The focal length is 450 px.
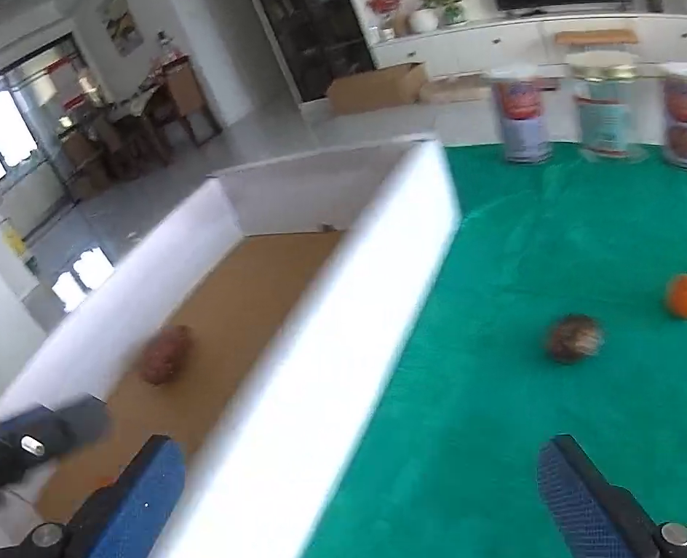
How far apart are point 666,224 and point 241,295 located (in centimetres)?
44.0

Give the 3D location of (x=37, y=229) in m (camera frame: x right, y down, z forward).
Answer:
(-3.198, -0.578, 3.884)

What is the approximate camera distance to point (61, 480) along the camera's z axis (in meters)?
0.339

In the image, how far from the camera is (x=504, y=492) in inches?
8.70

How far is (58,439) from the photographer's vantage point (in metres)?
0.122

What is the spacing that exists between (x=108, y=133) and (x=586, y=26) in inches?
161.20

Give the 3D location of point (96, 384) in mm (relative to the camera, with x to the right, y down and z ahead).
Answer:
(-258, 105, 406)

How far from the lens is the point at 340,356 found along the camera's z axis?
0.274m

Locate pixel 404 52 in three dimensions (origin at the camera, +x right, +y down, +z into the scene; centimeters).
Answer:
(39.5, -154.2, 273.9)

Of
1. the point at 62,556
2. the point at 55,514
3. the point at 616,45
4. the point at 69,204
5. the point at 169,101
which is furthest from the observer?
the point at 69,204

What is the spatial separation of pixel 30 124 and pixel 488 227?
5333mm

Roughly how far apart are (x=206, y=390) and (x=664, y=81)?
577 millimetres

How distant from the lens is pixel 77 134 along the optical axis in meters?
3.998

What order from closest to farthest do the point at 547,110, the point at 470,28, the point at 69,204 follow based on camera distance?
the point at 547,110 → the point at 470,28 → the point at 69,204

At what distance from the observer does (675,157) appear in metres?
0.408

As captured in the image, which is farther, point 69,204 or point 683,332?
point 69,204

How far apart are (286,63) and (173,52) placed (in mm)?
1384

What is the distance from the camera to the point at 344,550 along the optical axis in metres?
0.226

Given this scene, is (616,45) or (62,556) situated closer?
(62,556)

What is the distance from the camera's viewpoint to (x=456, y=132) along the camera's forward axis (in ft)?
6.998

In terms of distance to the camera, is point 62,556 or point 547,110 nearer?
point 62,556

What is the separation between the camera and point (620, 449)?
0.210 m

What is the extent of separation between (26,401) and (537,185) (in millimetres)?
573
